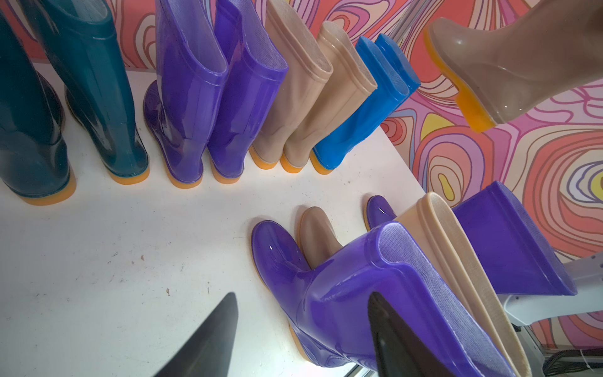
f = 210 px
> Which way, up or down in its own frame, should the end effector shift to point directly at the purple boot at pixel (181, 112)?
Move the gripper up.
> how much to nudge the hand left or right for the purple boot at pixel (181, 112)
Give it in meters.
It comes to 0.14 meters to the left.
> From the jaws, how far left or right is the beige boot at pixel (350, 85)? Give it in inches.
It comes to 3 inches to the right.
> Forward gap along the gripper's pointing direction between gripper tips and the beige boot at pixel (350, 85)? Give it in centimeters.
It's 32 centimeters.
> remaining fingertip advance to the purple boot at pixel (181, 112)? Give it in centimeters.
19 centimeters forward.
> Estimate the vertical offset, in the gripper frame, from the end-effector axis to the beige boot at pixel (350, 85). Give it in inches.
You'd move 3 inches up.
